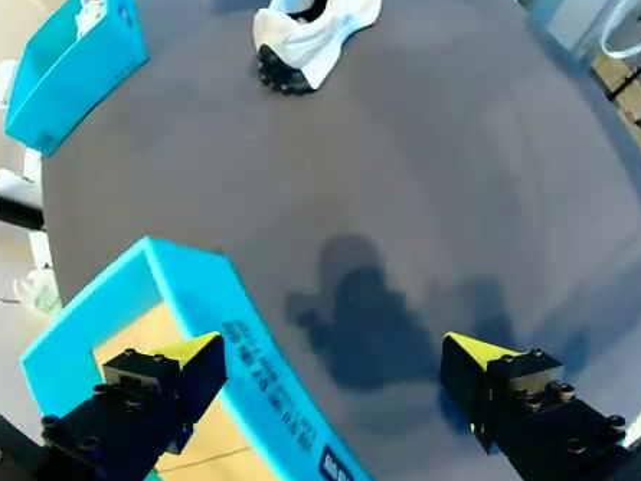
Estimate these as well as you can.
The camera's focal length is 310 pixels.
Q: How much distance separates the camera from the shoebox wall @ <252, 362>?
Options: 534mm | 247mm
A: 247mm
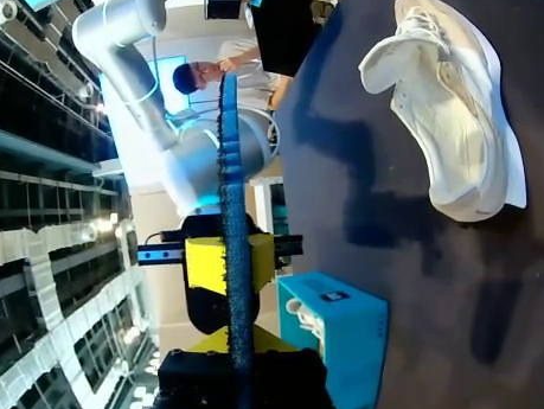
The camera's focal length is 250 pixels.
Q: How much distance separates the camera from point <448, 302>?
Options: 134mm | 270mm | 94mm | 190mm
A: 270mm
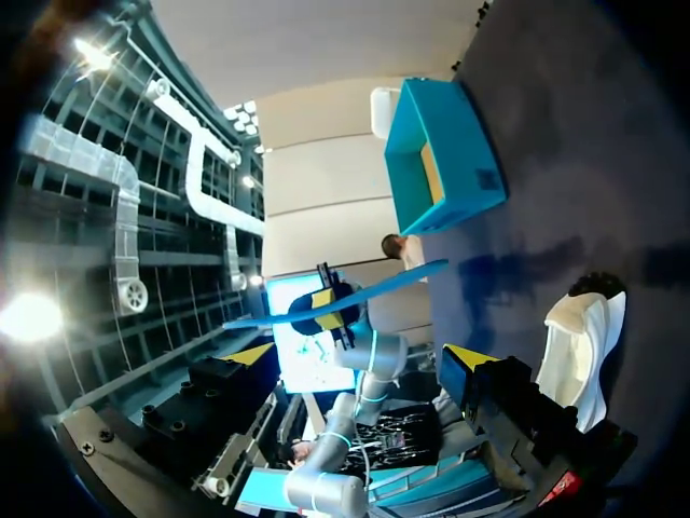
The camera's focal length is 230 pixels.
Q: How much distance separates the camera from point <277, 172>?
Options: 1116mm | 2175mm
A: 2175mm
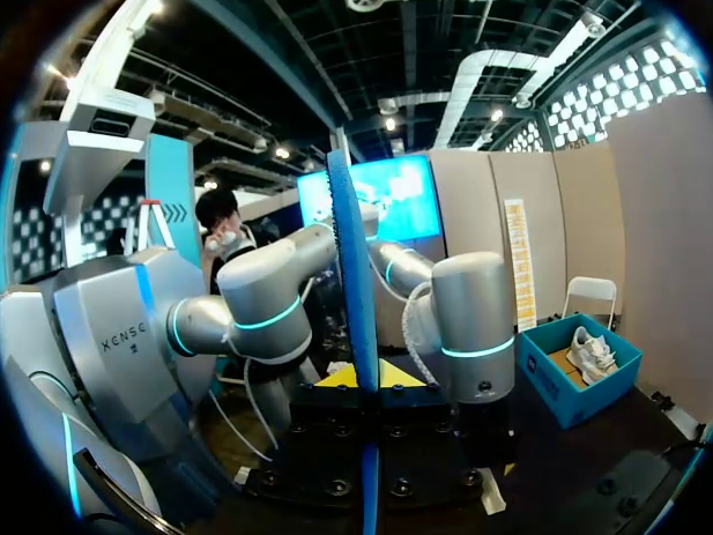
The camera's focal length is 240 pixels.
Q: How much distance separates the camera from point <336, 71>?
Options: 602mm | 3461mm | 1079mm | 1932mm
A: 3461mm
